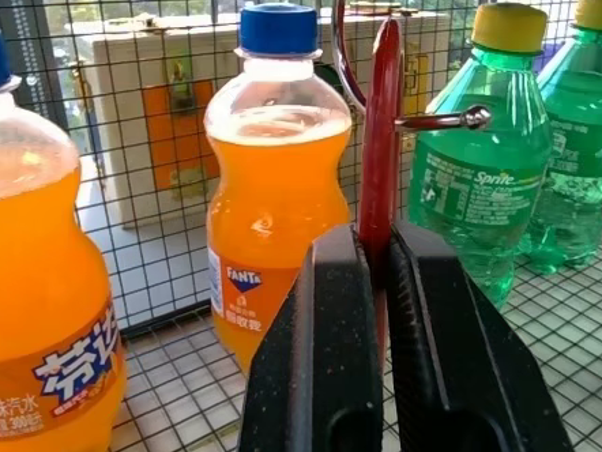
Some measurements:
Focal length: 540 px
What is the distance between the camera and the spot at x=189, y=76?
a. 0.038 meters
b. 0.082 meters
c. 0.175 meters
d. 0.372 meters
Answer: d
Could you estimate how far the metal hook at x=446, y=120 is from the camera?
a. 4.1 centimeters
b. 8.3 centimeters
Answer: b
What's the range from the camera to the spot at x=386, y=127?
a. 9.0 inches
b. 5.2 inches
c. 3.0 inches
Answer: c
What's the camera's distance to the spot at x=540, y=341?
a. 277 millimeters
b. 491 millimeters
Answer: a
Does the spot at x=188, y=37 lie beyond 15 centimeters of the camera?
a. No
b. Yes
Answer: b
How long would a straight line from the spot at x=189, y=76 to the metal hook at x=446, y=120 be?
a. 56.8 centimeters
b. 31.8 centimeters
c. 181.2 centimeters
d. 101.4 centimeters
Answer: b
